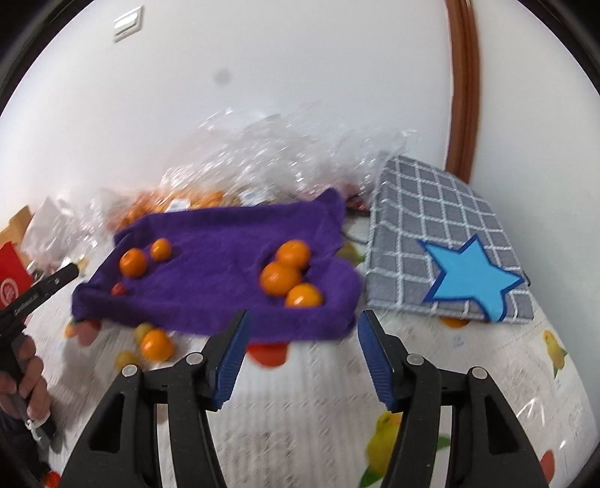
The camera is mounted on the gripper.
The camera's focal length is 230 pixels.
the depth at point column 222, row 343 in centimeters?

8.1

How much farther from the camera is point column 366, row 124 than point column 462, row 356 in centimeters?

26.8

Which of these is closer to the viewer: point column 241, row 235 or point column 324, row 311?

point column 324, row 311

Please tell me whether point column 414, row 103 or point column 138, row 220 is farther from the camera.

point column 414, row 103

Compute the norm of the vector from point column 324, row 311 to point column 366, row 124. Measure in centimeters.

43.7

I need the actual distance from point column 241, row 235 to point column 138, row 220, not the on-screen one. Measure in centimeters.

20.3

